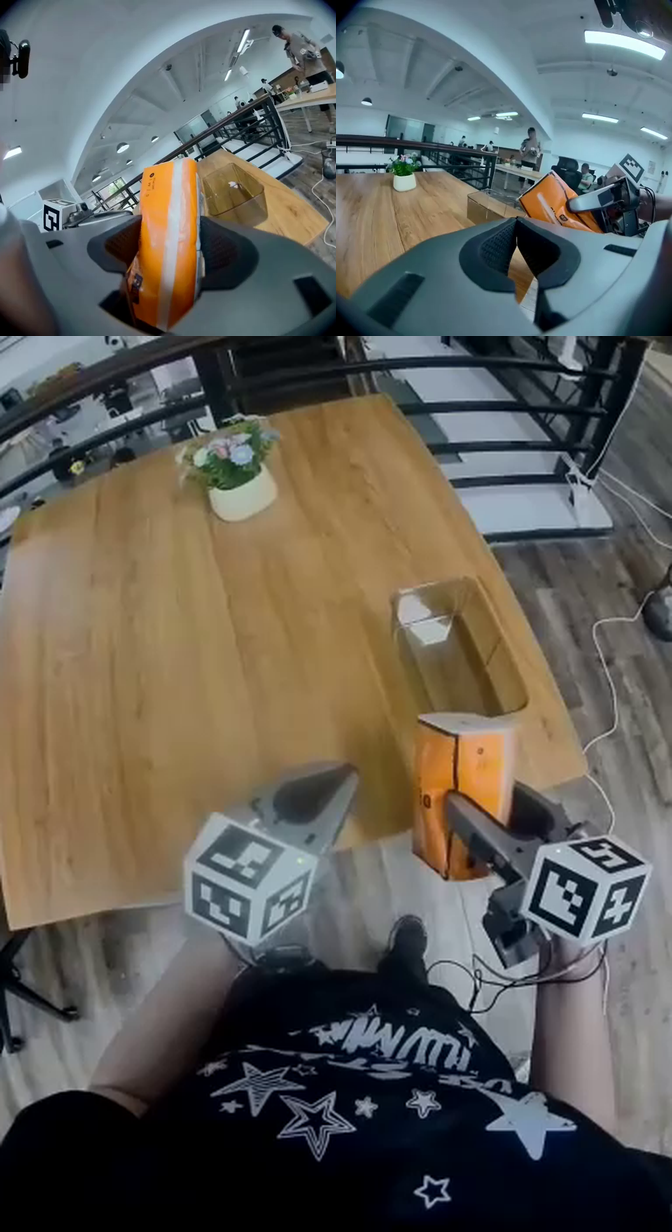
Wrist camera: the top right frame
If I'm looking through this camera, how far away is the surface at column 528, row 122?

approx. 484 centimetres

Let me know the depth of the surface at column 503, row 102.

approx. 409 centimetres

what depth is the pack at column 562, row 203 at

approx. 14 centimetres

